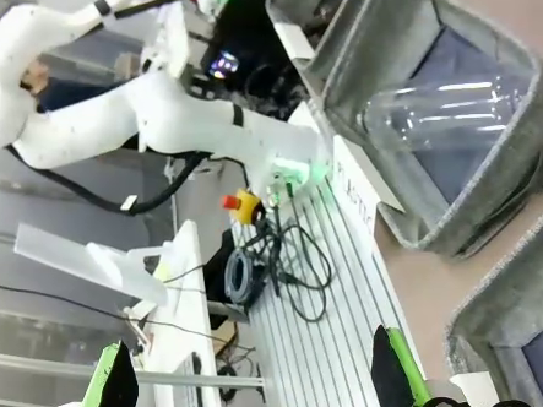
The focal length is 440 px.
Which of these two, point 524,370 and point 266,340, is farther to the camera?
point 266,340

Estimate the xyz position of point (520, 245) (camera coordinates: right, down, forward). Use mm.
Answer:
(187, 28, 300)

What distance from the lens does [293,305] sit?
0.928m

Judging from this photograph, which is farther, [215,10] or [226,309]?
[215,10]

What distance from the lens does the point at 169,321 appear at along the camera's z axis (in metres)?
1.188

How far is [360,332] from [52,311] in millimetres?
3124

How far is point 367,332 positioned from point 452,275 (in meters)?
0.313

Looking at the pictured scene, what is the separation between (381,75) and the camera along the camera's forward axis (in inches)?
23.26

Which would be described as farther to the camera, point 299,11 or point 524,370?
point 299,11

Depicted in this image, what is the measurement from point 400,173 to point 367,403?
0.397m

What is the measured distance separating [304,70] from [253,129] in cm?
26.2

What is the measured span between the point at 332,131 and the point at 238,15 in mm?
1780

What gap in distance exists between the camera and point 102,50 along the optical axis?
5149mm

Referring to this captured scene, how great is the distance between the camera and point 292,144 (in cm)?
97.1

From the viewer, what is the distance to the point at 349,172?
53.8 cm

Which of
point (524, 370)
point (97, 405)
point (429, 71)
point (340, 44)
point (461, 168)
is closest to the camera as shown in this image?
point (97, 405)

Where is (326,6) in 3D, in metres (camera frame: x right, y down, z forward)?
(0.112, -0.385, 0.815)

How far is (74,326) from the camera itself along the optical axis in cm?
322.3

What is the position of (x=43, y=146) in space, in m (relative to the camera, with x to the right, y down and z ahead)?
(-0.419, -0.113, 0.751)

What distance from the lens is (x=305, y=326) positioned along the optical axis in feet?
2.888

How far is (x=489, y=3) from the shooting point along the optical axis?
48.3cm

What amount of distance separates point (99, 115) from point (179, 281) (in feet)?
1.708

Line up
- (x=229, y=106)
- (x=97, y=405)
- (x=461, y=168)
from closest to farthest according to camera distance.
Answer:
(x=97, y=405)
(x=461, y=168)
(x=229, y=106)
